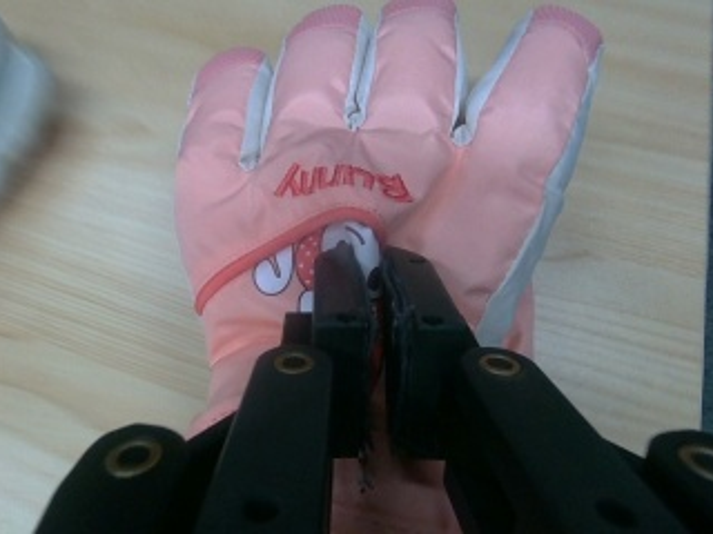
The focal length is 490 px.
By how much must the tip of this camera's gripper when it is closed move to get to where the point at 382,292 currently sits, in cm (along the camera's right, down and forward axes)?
(0.5, -0.1, -1.2)

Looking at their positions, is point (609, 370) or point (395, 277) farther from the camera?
point (609, 370)

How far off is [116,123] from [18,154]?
0.043 m

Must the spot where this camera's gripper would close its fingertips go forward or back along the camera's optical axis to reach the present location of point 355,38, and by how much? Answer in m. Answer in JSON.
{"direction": "forward", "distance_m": 0.031}

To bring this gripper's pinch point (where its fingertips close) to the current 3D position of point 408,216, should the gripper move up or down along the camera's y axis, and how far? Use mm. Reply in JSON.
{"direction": "up", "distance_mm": 19}

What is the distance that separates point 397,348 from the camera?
0.084 m

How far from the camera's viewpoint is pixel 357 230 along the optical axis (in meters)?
0.109

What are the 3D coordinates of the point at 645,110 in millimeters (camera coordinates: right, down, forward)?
(125, -68, 218)

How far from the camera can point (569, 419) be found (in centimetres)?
6.3

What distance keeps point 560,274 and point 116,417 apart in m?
0.165

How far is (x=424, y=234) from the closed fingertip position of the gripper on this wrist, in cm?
2.2

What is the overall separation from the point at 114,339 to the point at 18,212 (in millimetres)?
70

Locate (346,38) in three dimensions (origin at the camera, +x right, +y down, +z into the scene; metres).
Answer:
(-0.003, -0.067, 0.142)

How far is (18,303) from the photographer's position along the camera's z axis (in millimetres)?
168

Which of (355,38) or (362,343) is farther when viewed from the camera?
(355,38)

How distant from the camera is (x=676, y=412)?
0.168 meters

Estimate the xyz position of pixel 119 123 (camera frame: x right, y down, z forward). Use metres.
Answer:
(-0.102, -0.062, 0.201)

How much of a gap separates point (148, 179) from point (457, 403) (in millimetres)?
164

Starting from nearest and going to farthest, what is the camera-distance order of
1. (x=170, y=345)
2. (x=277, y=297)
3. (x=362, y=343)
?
(x=362, y=343) < (x=277, y=297) < (x=170, y=345)

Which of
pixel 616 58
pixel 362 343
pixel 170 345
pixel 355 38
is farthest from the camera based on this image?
pixel 616 58

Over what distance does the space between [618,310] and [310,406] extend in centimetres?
15.5

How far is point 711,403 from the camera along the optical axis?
0.800 meters

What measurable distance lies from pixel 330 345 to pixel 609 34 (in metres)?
0.235

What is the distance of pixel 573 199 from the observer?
0.199 meters

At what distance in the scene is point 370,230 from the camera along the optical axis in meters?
0.110

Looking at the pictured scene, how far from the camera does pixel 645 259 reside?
0.190 m

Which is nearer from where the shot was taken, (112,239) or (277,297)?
(277,297)
